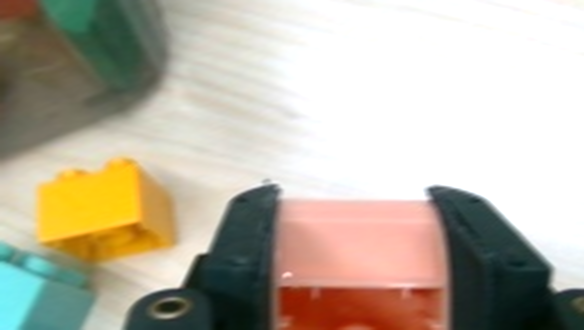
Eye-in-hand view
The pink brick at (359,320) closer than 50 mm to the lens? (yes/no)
No.
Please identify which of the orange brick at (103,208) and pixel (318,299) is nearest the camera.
Pixel (318,299).
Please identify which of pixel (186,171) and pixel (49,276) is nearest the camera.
Pixel (49,276).
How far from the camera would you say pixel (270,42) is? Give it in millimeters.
Around 201 mm.
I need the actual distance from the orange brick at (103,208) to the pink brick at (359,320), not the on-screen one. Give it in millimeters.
Around 92 mm.
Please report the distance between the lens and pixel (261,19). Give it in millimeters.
Around 206 mm.
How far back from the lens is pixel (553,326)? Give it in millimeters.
Around 65 mm.
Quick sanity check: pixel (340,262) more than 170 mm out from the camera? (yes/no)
No.
